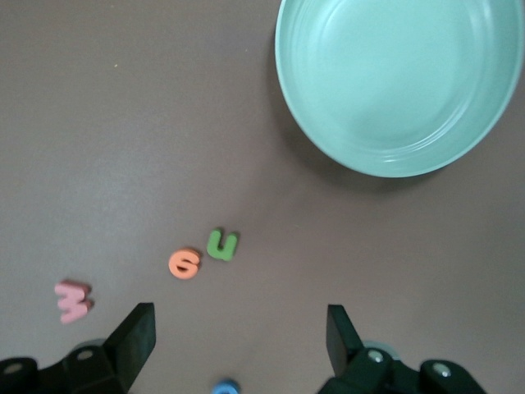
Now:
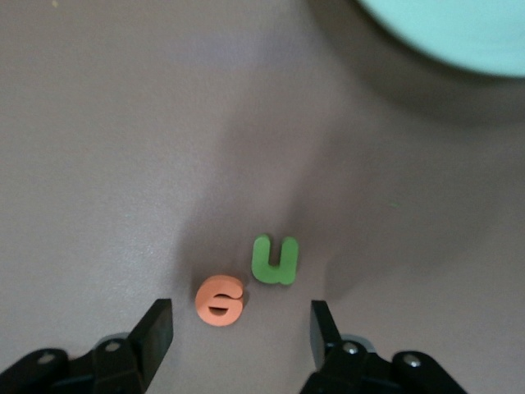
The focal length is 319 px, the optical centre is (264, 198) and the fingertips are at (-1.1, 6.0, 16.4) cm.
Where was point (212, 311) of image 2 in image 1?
[178, 269]
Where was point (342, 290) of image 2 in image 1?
[260, 269]
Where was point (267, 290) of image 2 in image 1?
[214, 262]
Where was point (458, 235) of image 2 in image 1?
[332, 249]
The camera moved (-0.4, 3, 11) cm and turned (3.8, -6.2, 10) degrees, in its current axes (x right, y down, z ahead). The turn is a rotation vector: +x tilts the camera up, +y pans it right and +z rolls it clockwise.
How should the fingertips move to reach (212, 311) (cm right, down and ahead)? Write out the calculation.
Match in image 1: (178, 269)
Lens distortion: small
With the camera's turn undone = (178, 269) rotated by (-3.8, 6.2, -10) degrees = (228, 301)
Disparity in x = 228 - 212 = 16 px
Pixels from centre = 228 - 264 = -36 px
Depth = (focal length * move right - pixels from centre * move ahead) / disparity = (319 * (-0.4) - (-36) * 11) / 16 = (-127.6 - (-396)) / 16 = 268.4 / 16 = 16.8 cm
Right of the camera = (x - centre x) * depth / focal length = (212 - 264) * 16.8 / 319 = -2.7 cm
Down from the camera = (y - centre y) * depth / focal length = (311 - 198) * 16.8 / 319 = 6.0 cm
Offset = (right, down, depth) - fingertips = (-2.7, 6.0, 16.8) - (-1.1, 6.0, 16.4) = (-1.6, 0.0, 0.4) cm
If I closed now, would that point be between the fingertips? yes
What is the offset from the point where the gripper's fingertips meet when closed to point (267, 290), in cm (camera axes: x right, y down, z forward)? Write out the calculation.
Match in image 1: (214, 262)
Lens distortion: small
With the camera's turn undone = (214, 262) rotated by (-3.8, 6.2, -10) degrees = (262, 288)
Disparity in x = 262 - 267 = -5 px, too small to triangulate
Estimated depth ~ 17.4 cm
Right of the camera = (x - centre x) * depth / focal length = (267 - 264) * 17.4 / 319 = 0.2 cm
Down from the camera = (y - centre y) * depth / focal length = (290 - 198) * 17.4 / 319 = 5.0 cm
Offset = (right, down, depth) - fingertips = (0.2, 5.0, 17.4) - (-1.1, 6.0, 16.4) = (1.3, -1.0, 1.0) cm
If I closed now, would that point be between the fingertips? maybe
